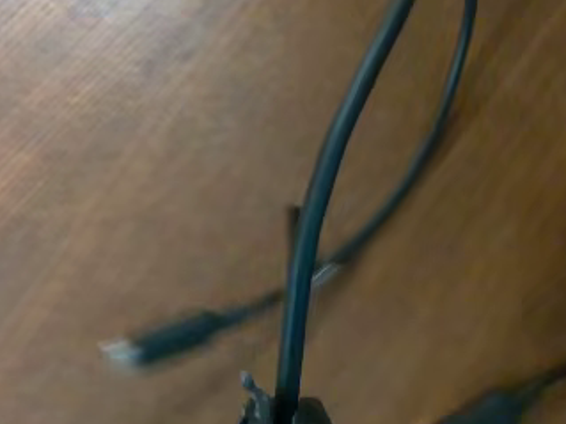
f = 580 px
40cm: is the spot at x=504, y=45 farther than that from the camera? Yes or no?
No.
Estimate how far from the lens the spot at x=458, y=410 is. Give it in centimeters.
19.6cm.
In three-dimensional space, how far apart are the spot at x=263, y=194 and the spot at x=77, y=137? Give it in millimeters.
65mm.
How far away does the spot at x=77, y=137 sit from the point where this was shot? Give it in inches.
7.7in.
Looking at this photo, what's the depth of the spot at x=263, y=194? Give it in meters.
0.199m.
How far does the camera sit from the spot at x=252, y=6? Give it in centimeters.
20.9cm.
